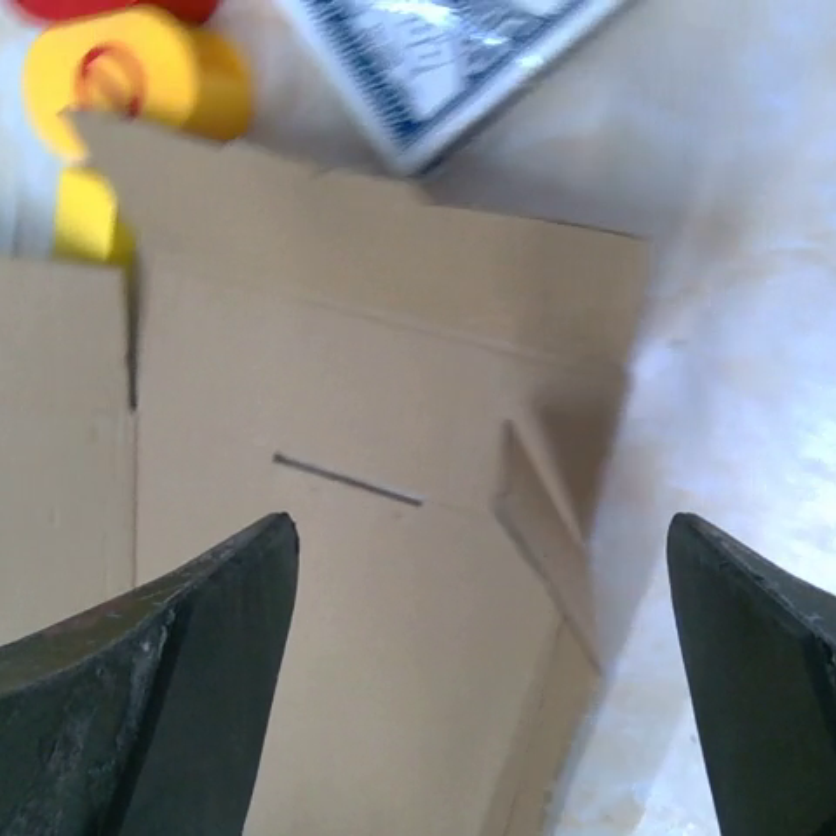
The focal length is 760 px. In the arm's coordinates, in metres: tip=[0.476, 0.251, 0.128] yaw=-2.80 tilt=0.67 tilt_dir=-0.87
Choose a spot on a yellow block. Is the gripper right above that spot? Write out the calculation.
Yellow block: pixel (124, 61)
Going straight down, the gripper lands at: (575, 411)
Gap right in the image ≈ -0.130 m
Gap up in the image ≈ 0.106 m
Image right, in the arm's axes = (cos(yaw), sin(yaw)) = (cos(-2.80), sin(-2.80)) = (-0.942, -0.335)
Image up, in the arm's axes = (-sin(yaw), cos(yaw)) = (0.335, -0.942)
Move = gap right · image right + gap up · image up = -0.130 · (-0.942, -0.335) + 0.106 · (0.335, -0.942) = (0.158, -0.056) m
Goal = tip + move = (0.476, 0.251) + (0.158, -0.056) = (0.634, 0.195) m
Distance to move = √(0.158² + (-0.056)²) = 0.168 m
Lined up (within 0.02 m)? 0.168 ≥ 0.02, so no
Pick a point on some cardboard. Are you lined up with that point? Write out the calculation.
Cardboard: pixel (385, 335)
Going straight down, the gripper lands at: (575, 411)
Gap right in the image ≈ -0.065 m
Gap up in the image ≈ 0.022 m
Image right, in the arm's axes = (cos(yaw), sin(yaw)) = (cos(-2.80), sin(-2.80)) = (-0.942, -0.335)
Image up, in the arm's axes = (-sin(yaw), cos(yaw)) = (0.335, -0.942)
Move = gap right · image right + gap up · image up = -0.065 · (-0.942, -0.335) + 0.022 · (0.335, -0.942) = (0.069, 0.001) m
Goal = tip + move = (0.476, 0.251) + (0.069, 0.001) = (0.545, 0.252) m
Distance to move = √(0.069² + 0.001²) = 0.069 m
Lined up (within 0.02 m)? 0.069 ≥ 0.02, so no
